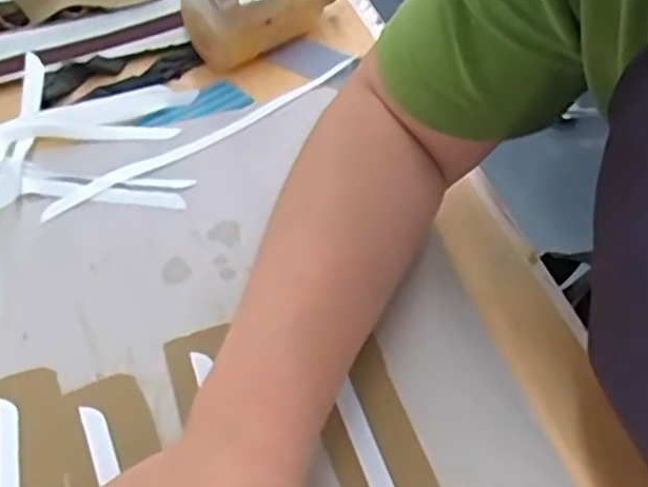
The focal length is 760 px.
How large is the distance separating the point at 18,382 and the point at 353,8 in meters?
0.377

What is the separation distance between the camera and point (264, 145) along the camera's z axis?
48.6 centimetres

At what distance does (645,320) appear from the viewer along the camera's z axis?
274mm

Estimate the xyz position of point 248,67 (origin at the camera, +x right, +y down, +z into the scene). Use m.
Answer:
(-0.054, -0.126, 0.539)

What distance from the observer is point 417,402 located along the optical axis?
346 mm

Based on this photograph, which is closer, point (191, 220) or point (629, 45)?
point (629, 45)

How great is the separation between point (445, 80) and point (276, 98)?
0.691 feet

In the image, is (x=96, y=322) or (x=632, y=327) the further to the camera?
(x=96, y=322)

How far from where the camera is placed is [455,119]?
33.3 centimetres

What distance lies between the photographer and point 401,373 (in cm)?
35.5

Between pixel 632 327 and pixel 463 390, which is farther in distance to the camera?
pixel 463 390

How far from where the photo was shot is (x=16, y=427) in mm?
357

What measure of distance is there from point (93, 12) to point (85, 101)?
96 mm

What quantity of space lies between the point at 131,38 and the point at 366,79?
262 mm

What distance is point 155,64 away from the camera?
550 mm

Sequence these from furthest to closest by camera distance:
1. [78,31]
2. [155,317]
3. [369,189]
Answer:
[78,31]
[155,317]
[369,189]

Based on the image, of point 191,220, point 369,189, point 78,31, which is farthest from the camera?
point 78,31

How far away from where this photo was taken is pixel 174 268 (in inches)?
16.50

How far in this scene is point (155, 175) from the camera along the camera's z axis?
47.3cm

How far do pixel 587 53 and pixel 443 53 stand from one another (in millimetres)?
61

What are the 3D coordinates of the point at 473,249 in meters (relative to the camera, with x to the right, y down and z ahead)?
(0.080, 0.003, 0.402)

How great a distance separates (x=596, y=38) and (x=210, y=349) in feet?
0.753

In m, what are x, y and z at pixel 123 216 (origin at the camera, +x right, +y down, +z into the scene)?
(-0.119, -0.016, 0.453)
